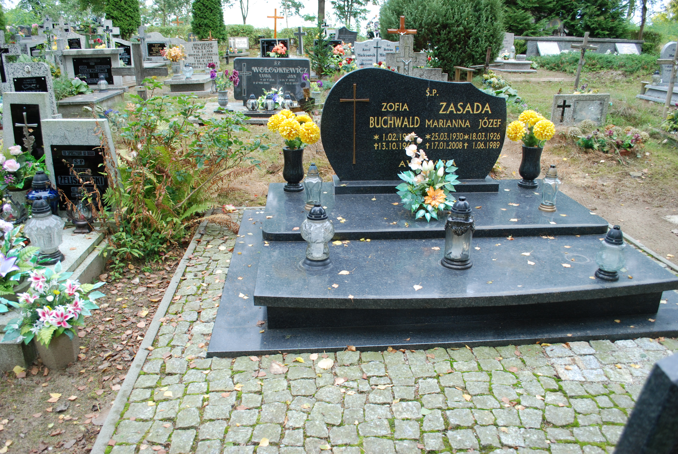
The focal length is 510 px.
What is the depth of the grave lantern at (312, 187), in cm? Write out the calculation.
Opposite edges: (310, 163), (312, 206)
Physical span ≈ 28.1 cm
Span in pixels = sqrt((312 - 310)^2 + (206 - 163)^2) = 43 px
Depth = focal length * physical span / span in pixels = 510 * 28.1 / 43 = 333.3 cm
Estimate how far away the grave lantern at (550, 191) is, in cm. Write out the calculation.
Opposite edges: (554, 164), (547, 211)
Physical span ≈ 31.3 cm
Span in pixels = sqrt((554 - 547)^2 + (211 - 164)^2) = 48 px
Depth = focal length * physical span / span in pixels = 510 * 31.3 / 48 = 332.6 cm
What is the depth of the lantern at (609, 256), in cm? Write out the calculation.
Opposite edges: (615, 225), (611, 281)
Physical span ≈ 31.2 cm
Span in pixels = sqrt((615 - 611)^2 + (281 - 225)^2) = 56 px
Depth = focal length * physical span / span in pixels = 510 * 31.2 / 56 = 284.1 cm
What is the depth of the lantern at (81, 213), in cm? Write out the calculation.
Opposite edges: (79, 187), (85, 233)
Physical span ≈ 27.1 cm
Span in pixels = sqrt((85 - 79)^2 + (233 - 187)^2) = 46 px
Depth = focal length * physical span / span in pixels = 510 * 27.1 / 46 = 300.5 cm
